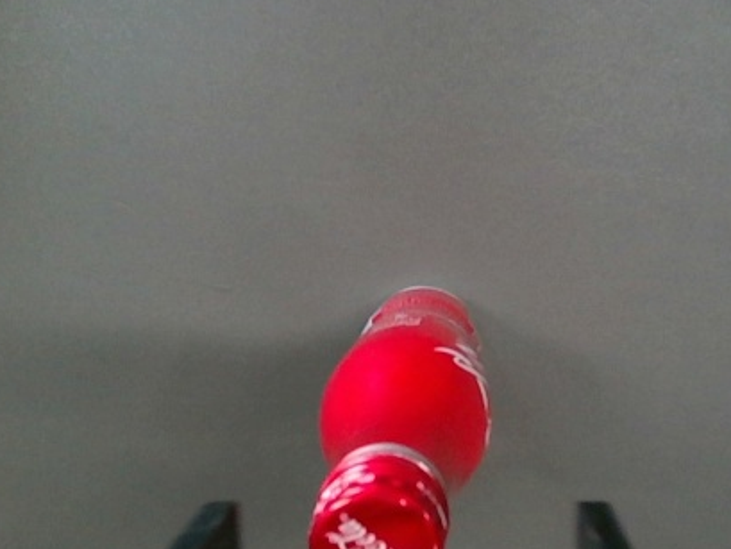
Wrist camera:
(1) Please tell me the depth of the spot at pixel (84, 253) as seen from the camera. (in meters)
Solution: Its depth is about 0.328 meters.
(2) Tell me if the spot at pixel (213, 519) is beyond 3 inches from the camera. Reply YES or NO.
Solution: YES
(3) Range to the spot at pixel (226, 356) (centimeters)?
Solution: 32.5 centimeters, roughly.
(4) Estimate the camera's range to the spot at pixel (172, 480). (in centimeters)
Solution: It's about 33.5 centimeters away.
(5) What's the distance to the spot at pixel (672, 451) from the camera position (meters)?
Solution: Estimated at 0.306 meters.
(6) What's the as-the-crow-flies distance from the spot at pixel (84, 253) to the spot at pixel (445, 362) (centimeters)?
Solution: Somewhere around 20.2 centimeters.
